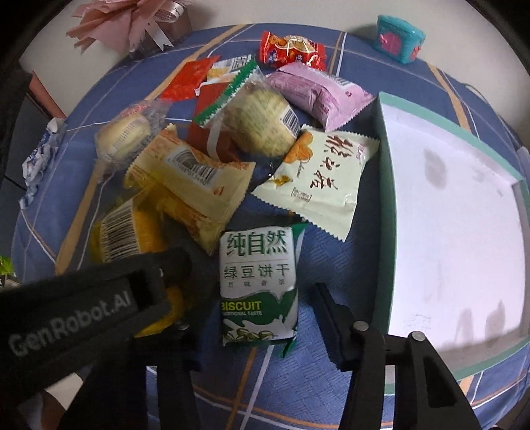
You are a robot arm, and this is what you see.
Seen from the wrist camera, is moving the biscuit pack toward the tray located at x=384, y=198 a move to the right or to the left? Right.
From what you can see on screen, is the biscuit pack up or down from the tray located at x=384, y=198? Down.
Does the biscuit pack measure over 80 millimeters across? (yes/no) No.
